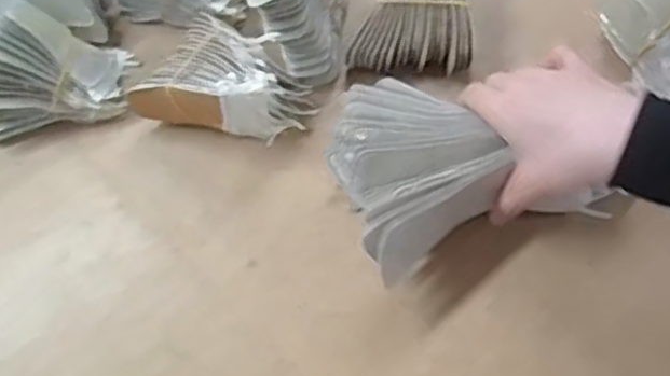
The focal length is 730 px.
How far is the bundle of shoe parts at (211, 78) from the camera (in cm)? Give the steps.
Opposite edges: (135, 84), (307, 126)
Actual size ≈ 13.3 cm
Apparent size = √((307 − 135)² + (126 − 84)²) = 177 px
Depth = focal length × actual size ÷ apparent size = 730 × 13.3 ÷ 177 = 54.9 cm
